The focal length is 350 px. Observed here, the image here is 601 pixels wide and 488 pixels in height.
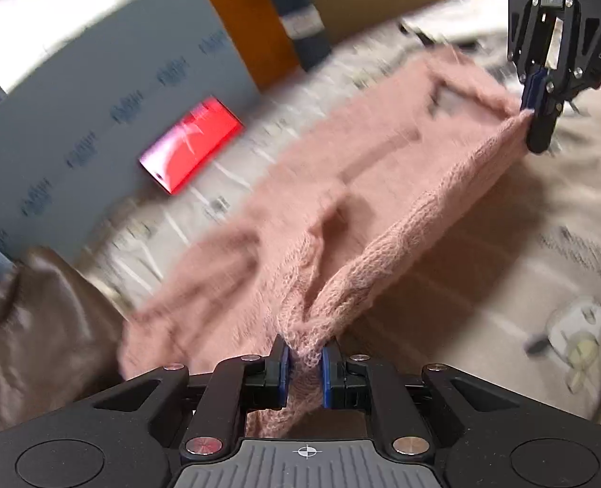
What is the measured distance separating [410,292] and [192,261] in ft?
0.599

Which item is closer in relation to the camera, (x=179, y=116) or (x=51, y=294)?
(x=51, y=294)

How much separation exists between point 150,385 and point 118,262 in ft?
1.136

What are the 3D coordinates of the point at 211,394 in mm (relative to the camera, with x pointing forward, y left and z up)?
(80, 22, -37)

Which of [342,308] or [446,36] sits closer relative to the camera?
[342,308]

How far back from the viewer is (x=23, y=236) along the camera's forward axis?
1.156 feet

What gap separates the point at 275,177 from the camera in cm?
36.4

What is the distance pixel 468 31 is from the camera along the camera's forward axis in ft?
1.374

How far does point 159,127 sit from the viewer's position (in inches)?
18.22

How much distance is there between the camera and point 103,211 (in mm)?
434

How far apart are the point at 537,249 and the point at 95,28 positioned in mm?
539

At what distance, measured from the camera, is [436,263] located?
0.231 m

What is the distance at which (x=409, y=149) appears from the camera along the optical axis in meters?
0.315

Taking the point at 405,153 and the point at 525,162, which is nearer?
the point at 525,162

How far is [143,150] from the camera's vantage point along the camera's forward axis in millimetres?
454

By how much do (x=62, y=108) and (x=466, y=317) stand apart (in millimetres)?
486

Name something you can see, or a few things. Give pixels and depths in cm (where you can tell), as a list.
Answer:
- bed sheet (568,224): 19.9 cm
- grey-blue partition (85,111): 37.7 cm
- pink cable-knit sweater (355,177)
- brown garment (33,324): 28.5 cm
- dark blue bottle (296,9): 49.6 cm
- red-screened phone (192,151): 48.3 cm

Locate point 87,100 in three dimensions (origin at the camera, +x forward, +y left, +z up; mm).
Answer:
(374, 277, 189)
